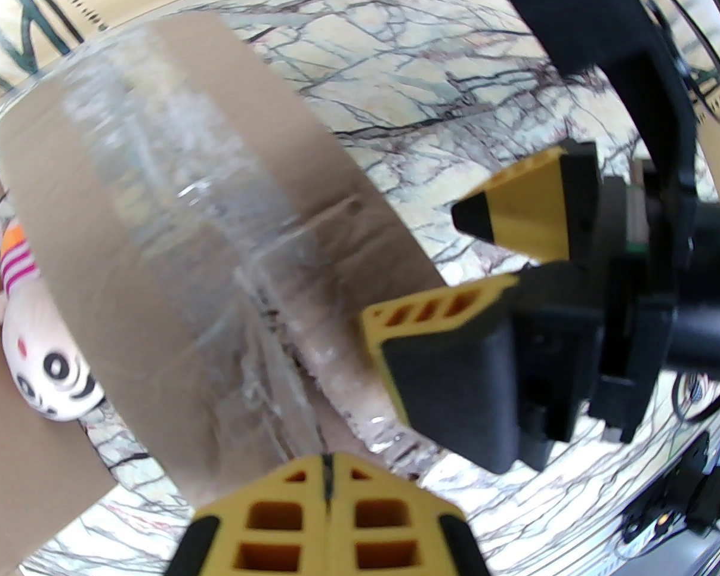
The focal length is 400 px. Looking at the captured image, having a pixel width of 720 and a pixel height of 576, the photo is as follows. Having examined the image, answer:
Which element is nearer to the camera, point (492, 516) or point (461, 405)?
point (461, 405)

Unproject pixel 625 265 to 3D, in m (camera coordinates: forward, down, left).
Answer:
(0.071, -0.004, -0.058)

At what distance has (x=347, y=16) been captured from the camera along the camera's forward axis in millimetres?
333

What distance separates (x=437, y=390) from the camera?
0.098m

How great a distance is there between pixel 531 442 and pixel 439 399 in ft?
0.103

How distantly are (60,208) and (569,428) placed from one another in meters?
0.177

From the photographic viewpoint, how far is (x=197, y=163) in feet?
0.420

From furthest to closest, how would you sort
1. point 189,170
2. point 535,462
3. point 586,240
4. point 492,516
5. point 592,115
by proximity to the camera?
point 592,115 → point 492,516 → point 586,240 → point 189,170 → point 535,462

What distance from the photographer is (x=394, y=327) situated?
0.108 meters

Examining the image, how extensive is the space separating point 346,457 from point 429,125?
1.027 ft

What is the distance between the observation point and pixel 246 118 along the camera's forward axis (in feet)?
0.454

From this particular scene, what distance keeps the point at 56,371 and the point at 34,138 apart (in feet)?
0.539

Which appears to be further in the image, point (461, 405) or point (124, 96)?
point (124, 96)

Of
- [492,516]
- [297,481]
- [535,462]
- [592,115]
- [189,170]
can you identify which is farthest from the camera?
[592,115]

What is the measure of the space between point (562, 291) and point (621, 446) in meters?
0.400

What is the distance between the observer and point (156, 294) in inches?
4.58

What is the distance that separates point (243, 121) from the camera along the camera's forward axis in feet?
0.451

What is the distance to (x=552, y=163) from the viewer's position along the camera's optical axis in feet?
0.461

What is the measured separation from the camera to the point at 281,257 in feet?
0.431

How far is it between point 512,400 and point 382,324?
0.043 metres

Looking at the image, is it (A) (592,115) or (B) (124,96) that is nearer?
(B) (124,96)

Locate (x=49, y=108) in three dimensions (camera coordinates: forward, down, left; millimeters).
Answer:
(112, -74, 128)

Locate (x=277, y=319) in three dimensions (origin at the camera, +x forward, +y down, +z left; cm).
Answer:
(12.7, 1.0, 2.7)
